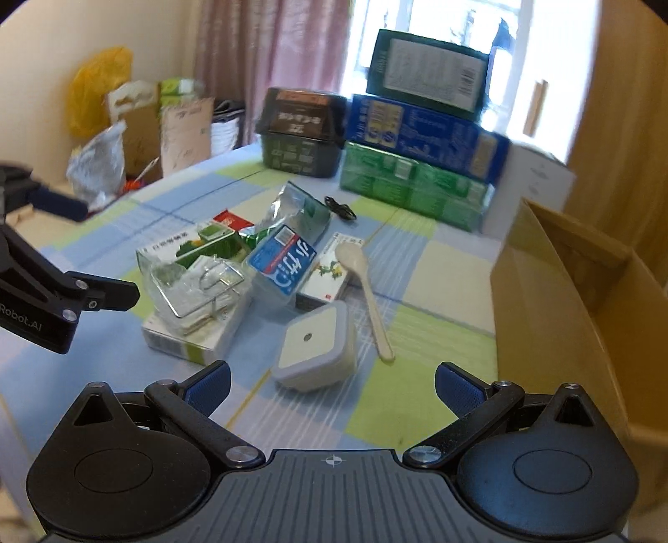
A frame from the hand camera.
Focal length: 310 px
The spot at pixel [516, 73] lies at roughly 101.7 centimeters from the camera.
As far as I can tell, the spot at pixel [492, 79] is 35.9 centimeters from the camera.
The spot at pixel [114, 302] is at a depth of 14.4 centimeters.
Of the spot at pixel [197, 253] and the spot at pixel [522, 362], the shallower in depth is the spot at pixel [522, 362].
The estimated depth of the spot at pixel [155, 184] from the camera is 50.0 centimeters.
